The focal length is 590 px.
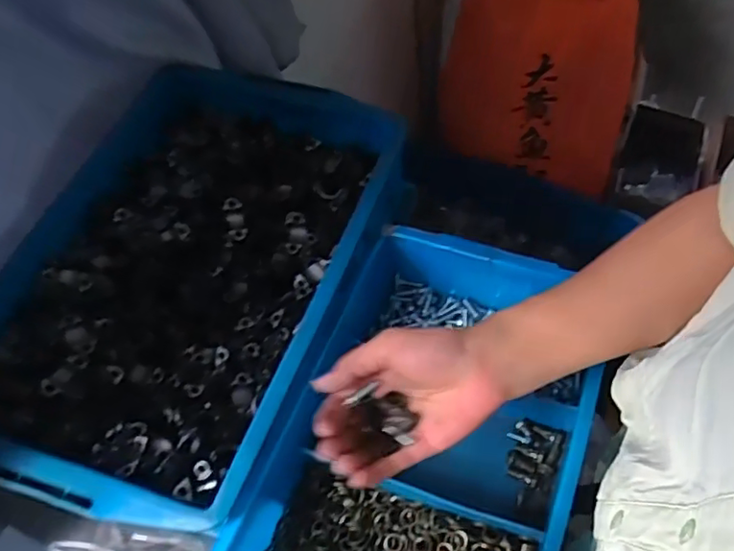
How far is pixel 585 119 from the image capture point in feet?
4.306

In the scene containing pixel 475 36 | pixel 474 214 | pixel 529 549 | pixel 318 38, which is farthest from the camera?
pixel 474 214

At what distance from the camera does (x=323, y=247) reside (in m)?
0.611

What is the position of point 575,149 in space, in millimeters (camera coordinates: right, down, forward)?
(505, -303, 1371)

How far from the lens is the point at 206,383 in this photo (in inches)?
21.73

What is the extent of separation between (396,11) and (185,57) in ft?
2.247

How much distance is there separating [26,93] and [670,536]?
2.139 ft

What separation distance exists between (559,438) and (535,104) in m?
0.939

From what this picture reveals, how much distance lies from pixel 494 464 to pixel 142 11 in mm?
541

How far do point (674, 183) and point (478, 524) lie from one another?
4.851 feet

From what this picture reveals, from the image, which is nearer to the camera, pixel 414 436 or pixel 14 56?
pixel 414 436

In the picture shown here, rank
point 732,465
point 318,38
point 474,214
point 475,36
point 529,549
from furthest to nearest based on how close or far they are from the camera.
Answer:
point 474,214
point 318,38
point 475,36
point 529,549
point 732,465

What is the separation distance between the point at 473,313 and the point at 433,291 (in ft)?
0.163

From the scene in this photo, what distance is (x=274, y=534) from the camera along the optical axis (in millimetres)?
492

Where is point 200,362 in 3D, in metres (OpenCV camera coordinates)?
(-0.149, 0.082, 0.570)

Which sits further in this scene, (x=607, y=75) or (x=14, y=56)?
(x=607, y=75)

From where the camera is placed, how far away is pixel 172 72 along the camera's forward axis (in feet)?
2.230

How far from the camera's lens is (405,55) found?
1370mm

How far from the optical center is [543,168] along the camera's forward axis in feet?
4.627

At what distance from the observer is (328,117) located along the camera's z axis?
0.627 metres

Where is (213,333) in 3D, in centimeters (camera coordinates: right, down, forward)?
(-14.6, 5.9, 61.0)

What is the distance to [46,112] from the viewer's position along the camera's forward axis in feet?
2.085

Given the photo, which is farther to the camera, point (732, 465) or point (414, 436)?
point (414, 436)
